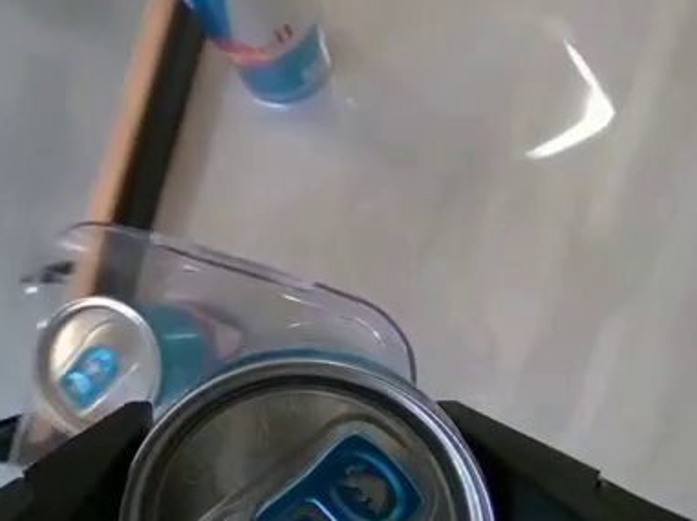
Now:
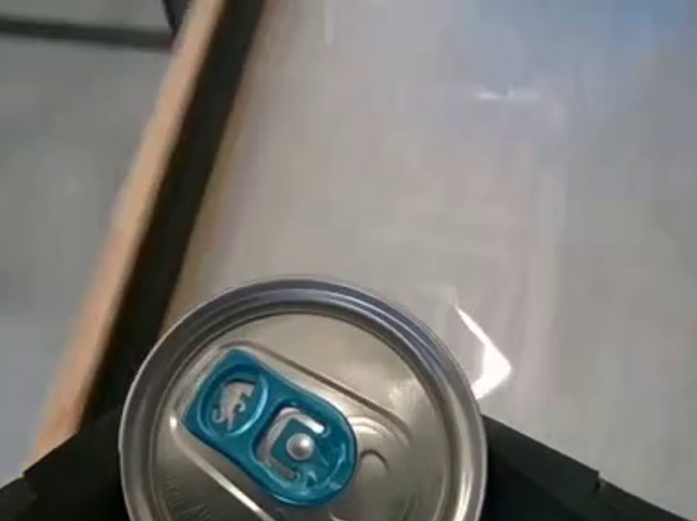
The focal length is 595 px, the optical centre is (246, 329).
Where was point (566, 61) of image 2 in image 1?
out of view
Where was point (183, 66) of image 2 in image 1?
out of view
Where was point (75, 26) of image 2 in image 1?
out of view
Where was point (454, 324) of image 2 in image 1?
out of view
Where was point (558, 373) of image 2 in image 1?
out of view
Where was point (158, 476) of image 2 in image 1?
moved
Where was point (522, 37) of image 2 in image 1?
out of view
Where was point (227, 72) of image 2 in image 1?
out of view
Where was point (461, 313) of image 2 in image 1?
out of view
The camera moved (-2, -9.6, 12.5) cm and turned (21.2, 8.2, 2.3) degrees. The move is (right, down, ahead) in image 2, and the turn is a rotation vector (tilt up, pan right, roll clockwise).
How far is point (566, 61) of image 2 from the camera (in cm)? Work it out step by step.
Same point in image 1: out of view, so can't triangulate
Depth ≈ 28.6 cm
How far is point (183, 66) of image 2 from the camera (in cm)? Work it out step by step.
Same point in image 1: out of view, so can't triangulate
Depth ≈ 30.4 cm
